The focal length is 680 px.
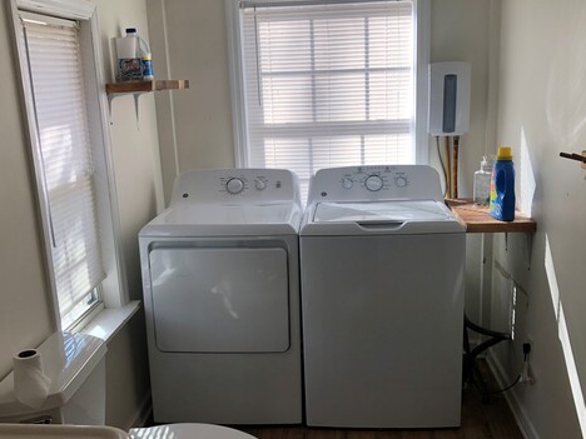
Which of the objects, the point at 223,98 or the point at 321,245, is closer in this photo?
the point at 321,245

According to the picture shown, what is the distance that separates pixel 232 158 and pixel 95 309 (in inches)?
42.0

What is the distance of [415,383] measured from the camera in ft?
9.00

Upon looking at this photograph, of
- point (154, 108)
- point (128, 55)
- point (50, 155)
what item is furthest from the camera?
point (154, 108)

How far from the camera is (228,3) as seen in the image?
3.19 meters

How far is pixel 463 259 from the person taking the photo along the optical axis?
2.62 meters

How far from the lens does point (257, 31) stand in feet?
10.7

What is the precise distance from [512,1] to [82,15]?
176cm

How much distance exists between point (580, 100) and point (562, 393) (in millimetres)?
961

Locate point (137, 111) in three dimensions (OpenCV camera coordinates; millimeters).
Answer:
(-680, -469, 2972)

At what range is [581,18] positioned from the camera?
2073 millimetres

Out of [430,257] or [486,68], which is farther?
[486,68]

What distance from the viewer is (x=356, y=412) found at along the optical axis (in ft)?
9.15

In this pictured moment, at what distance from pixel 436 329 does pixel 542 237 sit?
54cm

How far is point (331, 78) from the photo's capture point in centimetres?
330

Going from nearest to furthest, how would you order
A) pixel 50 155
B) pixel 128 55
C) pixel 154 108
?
pixel 50 155
pixel 128 55
pixel 154 108

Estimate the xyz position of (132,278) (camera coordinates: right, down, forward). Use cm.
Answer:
(-69, 25, 289)

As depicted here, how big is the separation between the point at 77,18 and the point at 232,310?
48.5 inches

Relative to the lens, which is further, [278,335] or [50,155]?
[278,335]

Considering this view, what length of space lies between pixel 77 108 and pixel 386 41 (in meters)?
1.50

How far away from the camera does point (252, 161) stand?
341 cm

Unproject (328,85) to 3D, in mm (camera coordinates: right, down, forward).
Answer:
(173, -647, 3304)

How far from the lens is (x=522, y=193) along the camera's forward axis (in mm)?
2813
